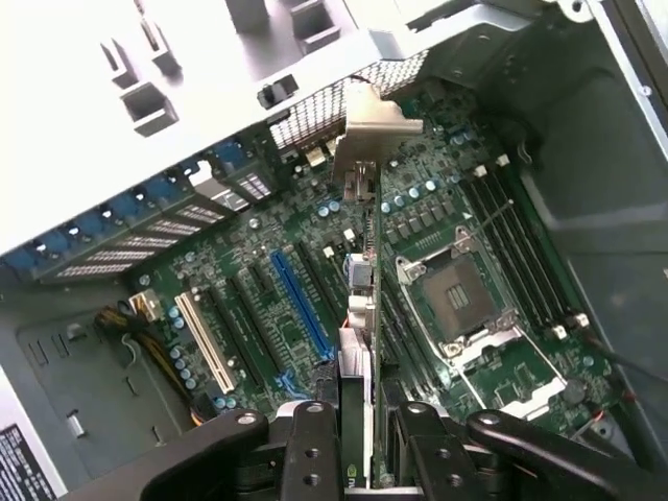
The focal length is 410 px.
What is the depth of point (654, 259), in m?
0.242
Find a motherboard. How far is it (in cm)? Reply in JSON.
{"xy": [483, 320], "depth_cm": 33.5}
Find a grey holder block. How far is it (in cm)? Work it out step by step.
Location: (149, 106)
Edge pixels: (130, 116), (166, 97)
Size in pixels = √((166 - 130)² + (116 - 97)²) = 41 px
Real size ≈ 3.4 cm
Distance from the camera = focal length × real size / size in pixels = 410 × 3.4 / 41 = 34.0 cm
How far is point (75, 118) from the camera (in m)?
0.349
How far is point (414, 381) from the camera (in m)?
0.333
